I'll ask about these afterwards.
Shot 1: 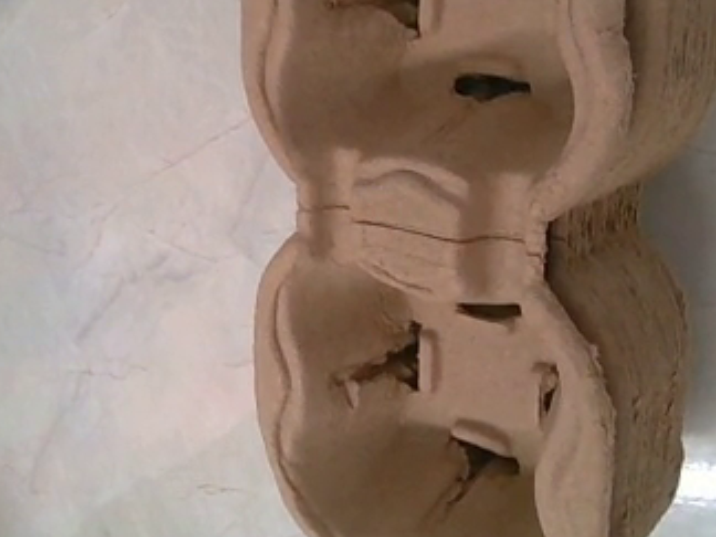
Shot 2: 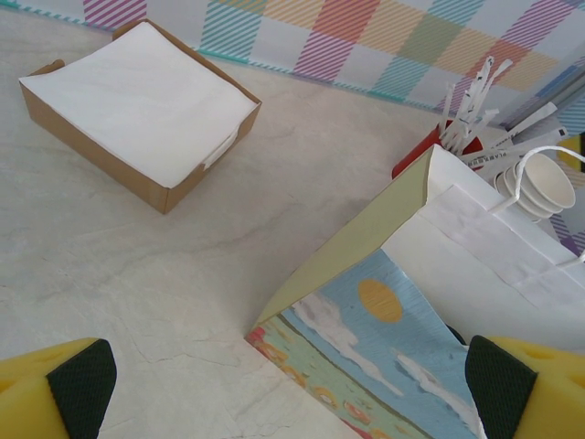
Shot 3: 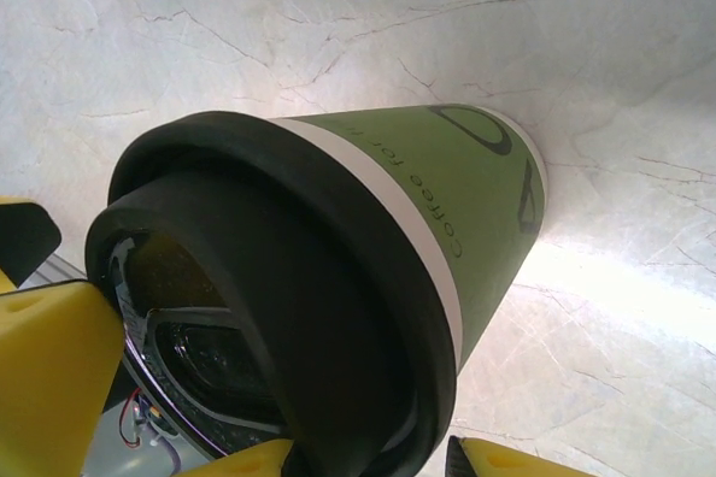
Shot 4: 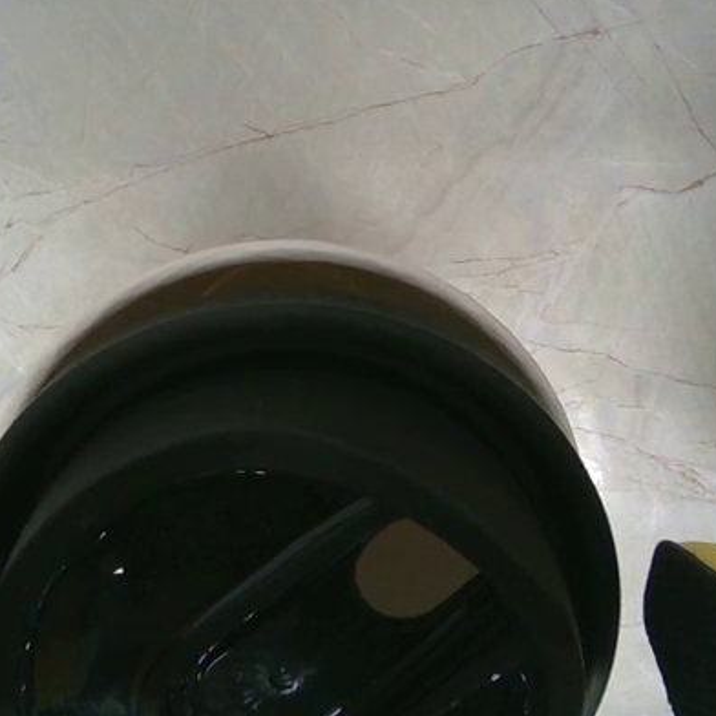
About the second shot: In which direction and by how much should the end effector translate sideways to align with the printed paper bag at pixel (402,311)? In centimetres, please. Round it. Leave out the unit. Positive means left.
-6
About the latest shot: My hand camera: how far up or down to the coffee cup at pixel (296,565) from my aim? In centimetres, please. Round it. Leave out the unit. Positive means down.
-1
